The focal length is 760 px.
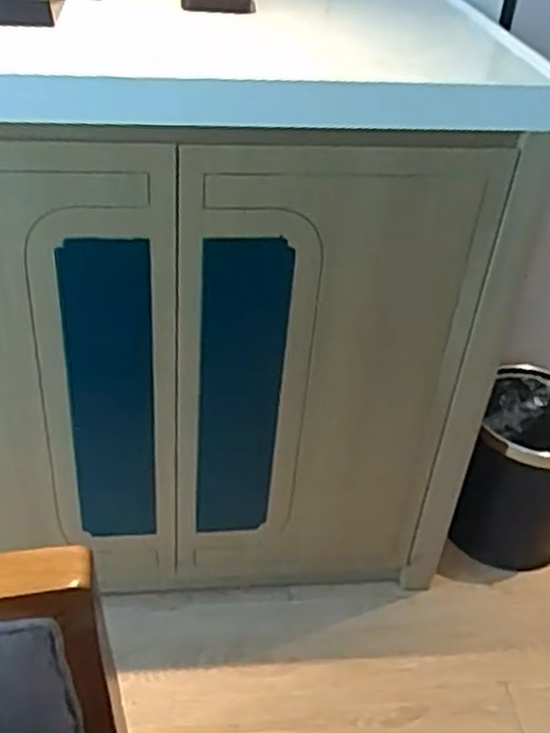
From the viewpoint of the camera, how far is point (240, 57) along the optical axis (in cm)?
98.3

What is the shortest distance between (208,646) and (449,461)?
0.457 meters

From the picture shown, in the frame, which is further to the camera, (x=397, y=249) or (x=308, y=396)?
(x=308, y=396)

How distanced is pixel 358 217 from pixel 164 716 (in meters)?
0.739

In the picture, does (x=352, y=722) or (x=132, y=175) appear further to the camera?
(x=352, y=722)

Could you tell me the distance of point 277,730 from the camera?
1.081 metres

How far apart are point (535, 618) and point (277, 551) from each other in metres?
0.451

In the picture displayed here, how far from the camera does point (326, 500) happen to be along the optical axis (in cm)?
110.9

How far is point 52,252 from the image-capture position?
0.811 m

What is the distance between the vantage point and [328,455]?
1.064m

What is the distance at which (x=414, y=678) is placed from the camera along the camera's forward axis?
3.824 ft

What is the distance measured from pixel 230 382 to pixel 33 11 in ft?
1.642

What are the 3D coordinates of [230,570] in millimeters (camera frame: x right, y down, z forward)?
(-69, 310, 1187)

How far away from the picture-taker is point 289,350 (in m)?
0.957

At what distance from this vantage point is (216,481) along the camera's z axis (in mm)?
1087

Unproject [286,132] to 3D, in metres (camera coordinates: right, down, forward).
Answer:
(0.011, -0.237, 0.749)

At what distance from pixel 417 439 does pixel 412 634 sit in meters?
0.365

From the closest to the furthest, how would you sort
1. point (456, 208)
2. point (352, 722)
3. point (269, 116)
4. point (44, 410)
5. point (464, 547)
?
point (269, 116) → point (456, 208) → point (44, 410) → point (352, 722) → point (464, 547)

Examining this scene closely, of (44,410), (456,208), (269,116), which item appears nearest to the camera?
(269,116)

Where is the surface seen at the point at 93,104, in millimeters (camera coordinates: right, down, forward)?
(-176, -255, 711)

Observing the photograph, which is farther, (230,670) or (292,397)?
(230,670)

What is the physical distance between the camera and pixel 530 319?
61.33 inches
